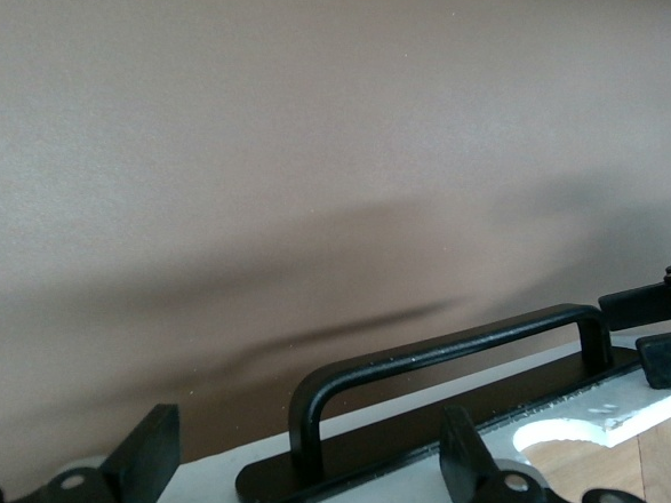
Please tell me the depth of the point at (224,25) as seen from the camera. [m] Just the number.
0.264
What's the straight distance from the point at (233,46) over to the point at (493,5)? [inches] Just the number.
8.6
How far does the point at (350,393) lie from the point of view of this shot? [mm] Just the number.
295
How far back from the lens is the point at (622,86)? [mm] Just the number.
424
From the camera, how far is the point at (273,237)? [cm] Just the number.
28.5
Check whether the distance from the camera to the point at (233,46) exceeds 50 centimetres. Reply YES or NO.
NO
